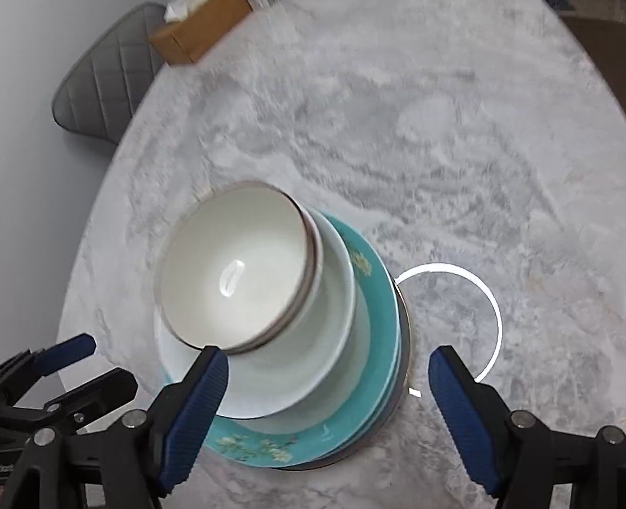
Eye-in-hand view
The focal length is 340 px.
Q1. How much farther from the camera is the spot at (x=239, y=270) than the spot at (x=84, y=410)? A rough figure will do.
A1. 91 millimetres

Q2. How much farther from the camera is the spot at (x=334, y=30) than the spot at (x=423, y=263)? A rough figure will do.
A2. 193 millimetres

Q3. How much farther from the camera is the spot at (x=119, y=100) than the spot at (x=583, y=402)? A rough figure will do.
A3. 643 millimetres

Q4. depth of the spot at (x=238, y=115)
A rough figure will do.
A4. 447 millimetres

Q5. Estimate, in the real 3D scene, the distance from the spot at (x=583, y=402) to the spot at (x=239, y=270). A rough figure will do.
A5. 266 millimetres

